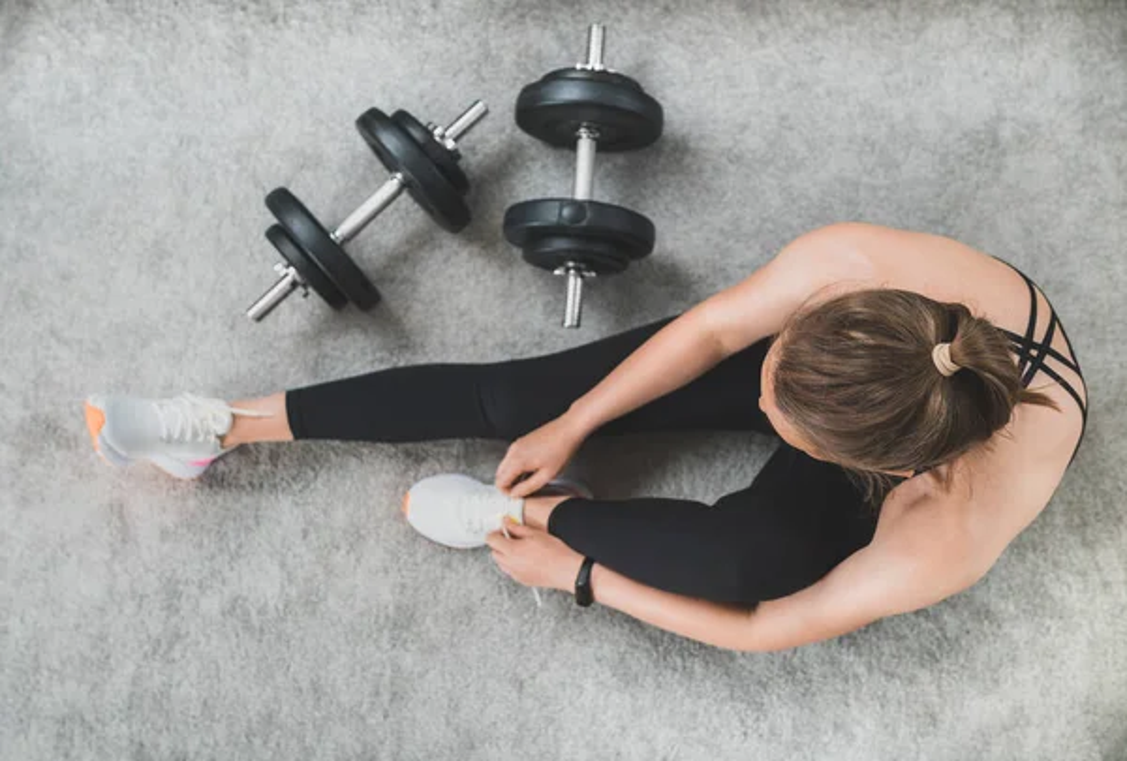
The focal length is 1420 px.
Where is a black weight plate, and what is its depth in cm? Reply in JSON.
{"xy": [579, 233], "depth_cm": 174.9}
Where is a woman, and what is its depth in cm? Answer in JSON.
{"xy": [741, 359], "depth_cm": 176.1}
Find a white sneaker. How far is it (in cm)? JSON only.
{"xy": [468, 508], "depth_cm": 184.1}
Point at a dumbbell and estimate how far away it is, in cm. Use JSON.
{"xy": [586, 130], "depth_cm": 183.8}
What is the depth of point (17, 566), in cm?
186.8
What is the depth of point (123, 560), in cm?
188.0
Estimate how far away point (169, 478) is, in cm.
189.8
